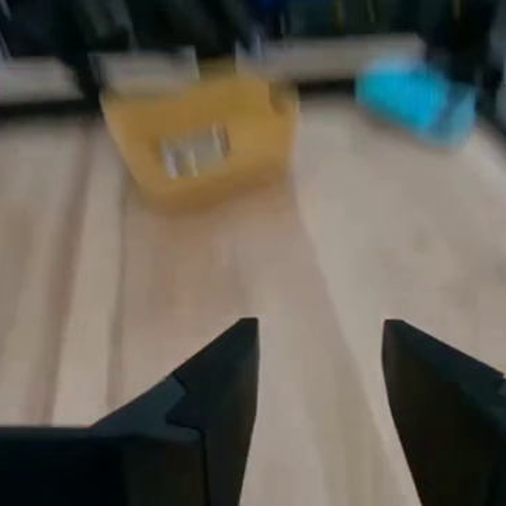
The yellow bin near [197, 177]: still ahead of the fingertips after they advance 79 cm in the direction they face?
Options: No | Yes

No

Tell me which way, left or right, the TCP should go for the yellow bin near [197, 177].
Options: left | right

left

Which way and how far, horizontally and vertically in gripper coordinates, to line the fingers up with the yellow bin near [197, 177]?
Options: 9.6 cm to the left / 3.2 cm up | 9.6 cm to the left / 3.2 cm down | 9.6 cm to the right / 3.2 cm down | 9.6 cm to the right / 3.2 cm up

9.6 cm to the left / 3.2 cm down

